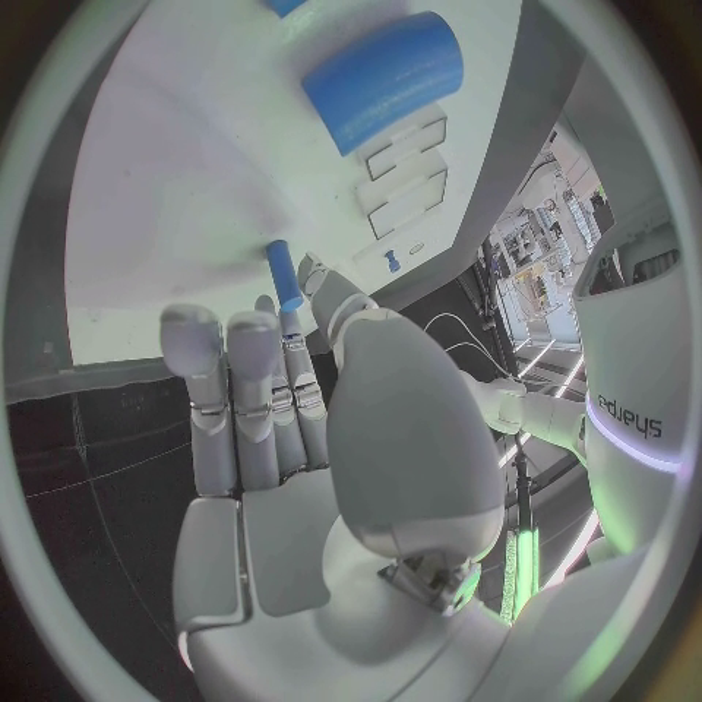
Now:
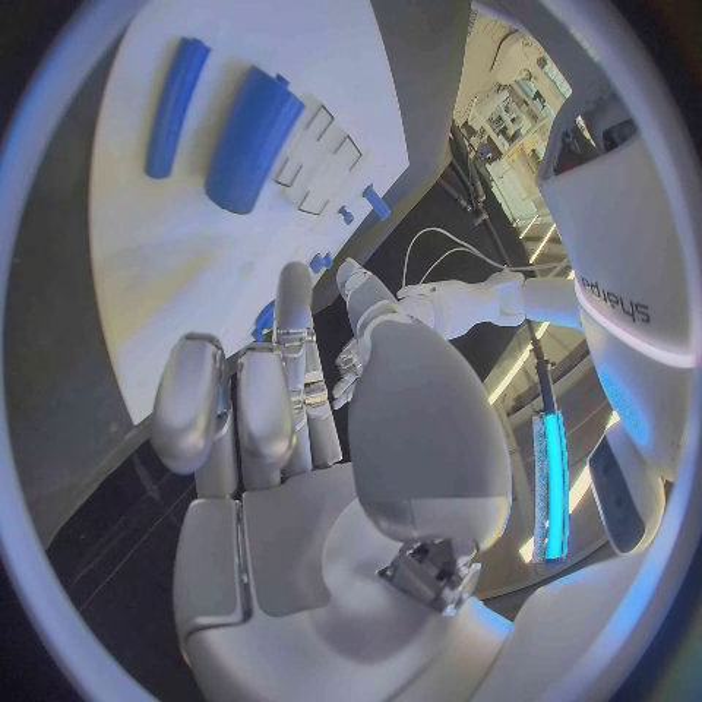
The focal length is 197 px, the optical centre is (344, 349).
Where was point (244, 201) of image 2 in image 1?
[349, 132]
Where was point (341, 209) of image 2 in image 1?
[388, 253]
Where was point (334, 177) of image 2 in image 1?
[411, 206]
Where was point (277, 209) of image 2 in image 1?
[340, 205]
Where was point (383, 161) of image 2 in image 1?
[439, 227]
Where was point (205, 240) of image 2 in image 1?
[255, 170]
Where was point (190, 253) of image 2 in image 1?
[230, 172]
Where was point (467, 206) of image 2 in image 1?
[479, 310]
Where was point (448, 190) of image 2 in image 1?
[465, 289]
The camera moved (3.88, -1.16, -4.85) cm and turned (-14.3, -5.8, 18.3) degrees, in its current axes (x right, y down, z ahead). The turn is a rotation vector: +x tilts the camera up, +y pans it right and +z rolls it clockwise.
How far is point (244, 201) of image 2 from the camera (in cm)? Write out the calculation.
In image 1: (349, 132)
Lens distortion: too large to triangulate
Depth by eye ≈ 9.0 cm
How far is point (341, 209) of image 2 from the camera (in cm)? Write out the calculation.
In image 1: (388, 253)
Lens distortion: too large to triangulate
Depth by eye ≈ 23.5 cm
